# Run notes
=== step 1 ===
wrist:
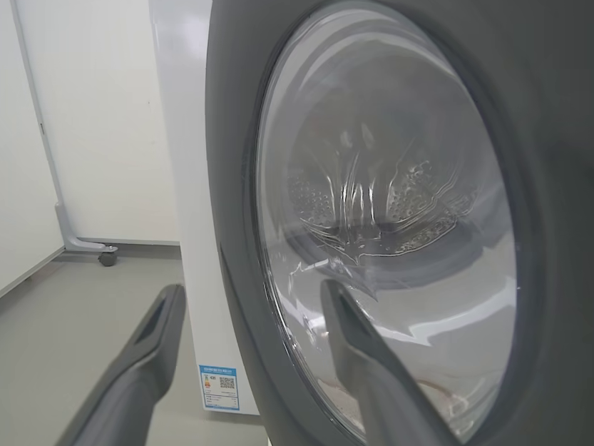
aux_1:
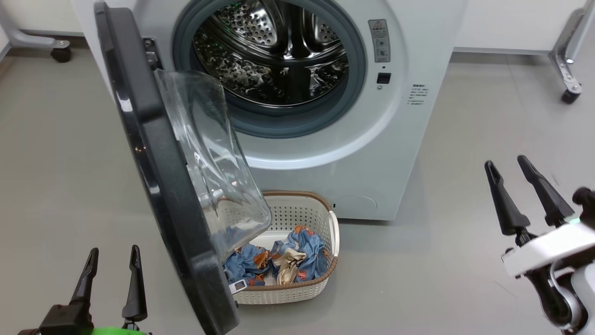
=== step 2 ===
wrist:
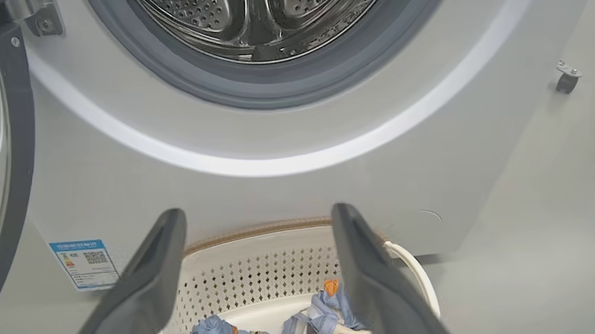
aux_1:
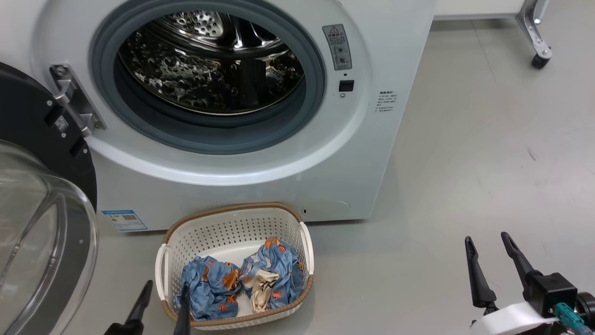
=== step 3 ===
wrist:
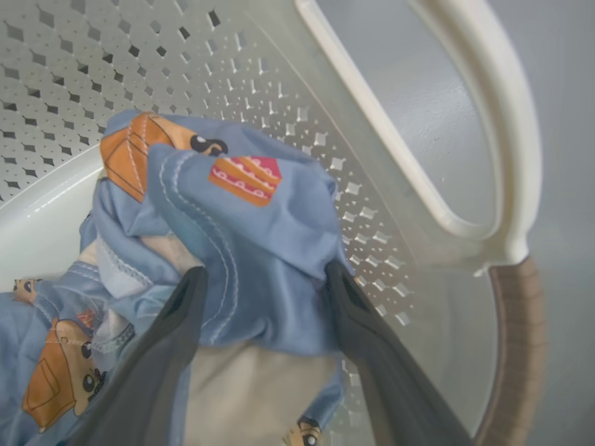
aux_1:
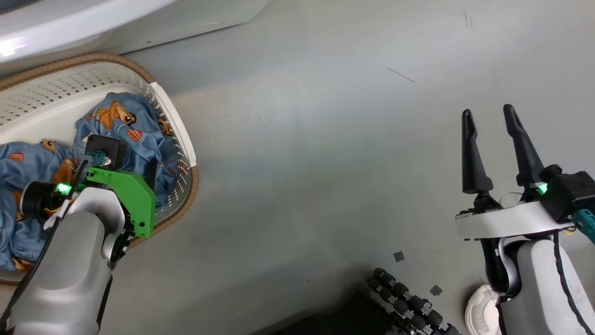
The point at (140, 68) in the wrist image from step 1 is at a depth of 945 mm.
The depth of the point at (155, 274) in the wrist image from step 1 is 1099 mm.
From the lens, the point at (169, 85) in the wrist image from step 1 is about 408 mm away.
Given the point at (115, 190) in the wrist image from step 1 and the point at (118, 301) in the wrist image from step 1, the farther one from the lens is the point at (115, 190) in the wrist image from step 1.
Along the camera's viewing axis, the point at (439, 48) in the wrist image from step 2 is 389 mm out.
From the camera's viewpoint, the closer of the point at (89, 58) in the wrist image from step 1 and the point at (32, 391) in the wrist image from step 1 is the point at (32, 391) in the wrist image from step 1.
